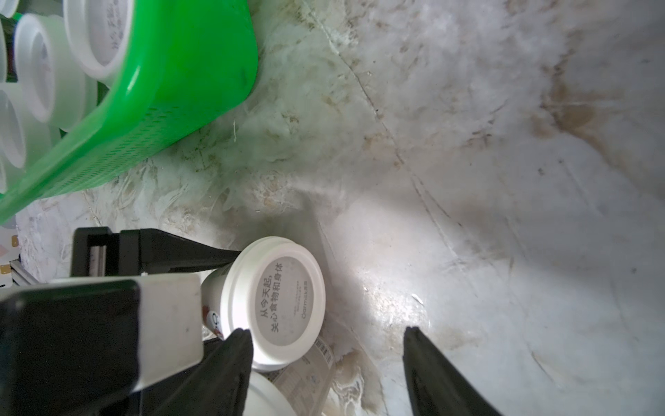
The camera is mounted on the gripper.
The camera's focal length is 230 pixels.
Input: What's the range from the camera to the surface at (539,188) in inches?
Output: 4.6 inches
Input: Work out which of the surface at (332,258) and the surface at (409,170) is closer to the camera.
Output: the surface at (409,170)
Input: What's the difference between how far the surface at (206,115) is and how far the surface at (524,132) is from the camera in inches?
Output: 2.2 inches
